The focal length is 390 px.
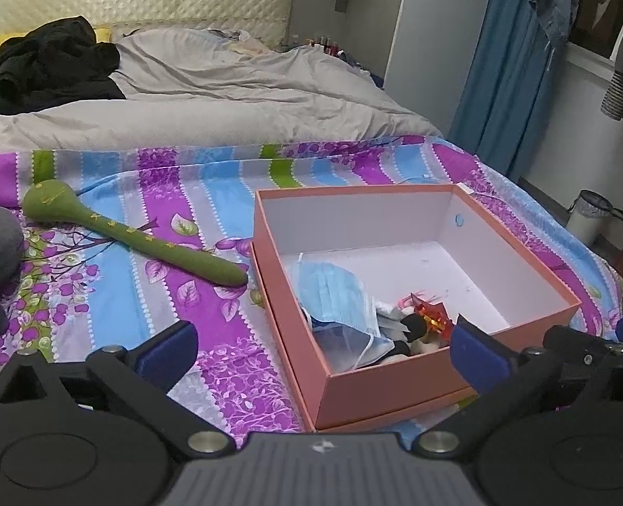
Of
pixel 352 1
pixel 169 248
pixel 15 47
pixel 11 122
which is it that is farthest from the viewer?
pixel 352 1

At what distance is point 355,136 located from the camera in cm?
91.9

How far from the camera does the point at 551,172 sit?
6.934ft

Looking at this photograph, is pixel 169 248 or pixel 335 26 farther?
pixel 335 26

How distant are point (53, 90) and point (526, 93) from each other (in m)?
2.377

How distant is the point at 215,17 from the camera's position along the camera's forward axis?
167.9cm

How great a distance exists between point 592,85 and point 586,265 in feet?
5.861

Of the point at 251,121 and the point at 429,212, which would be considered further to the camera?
the point at 251,121

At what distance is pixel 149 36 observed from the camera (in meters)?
0.998

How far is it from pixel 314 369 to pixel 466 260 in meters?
0.393

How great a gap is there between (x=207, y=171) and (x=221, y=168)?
2.7 cm

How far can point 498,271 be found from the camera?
0.537m

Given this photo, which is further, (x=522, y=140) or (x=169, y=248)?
(x=522, y=140)

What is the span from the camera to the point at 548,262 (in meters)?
0.638

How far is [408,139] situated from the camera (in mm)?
987

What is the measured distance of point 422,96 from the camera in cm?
218.6

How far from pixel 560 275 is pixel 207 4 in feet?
6.252

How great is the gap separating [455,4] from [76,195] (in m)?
2.222

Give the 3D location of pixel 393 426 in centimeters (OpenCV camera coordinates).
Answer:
(8.5, 18.6, 38.2)

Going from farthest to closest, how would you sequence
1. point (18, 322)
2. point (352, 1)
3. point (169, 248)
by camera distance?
point (352, 1)
point (169, 248)
point (18, 322)

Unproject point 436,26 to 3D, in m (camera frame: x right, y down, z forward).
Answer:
(0.710, -1.288, 1.886)

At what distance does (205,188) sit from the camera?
0.696 metres

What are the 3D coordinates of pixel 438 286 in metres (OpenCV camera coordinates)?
(0.196, 0.053, 0.585)
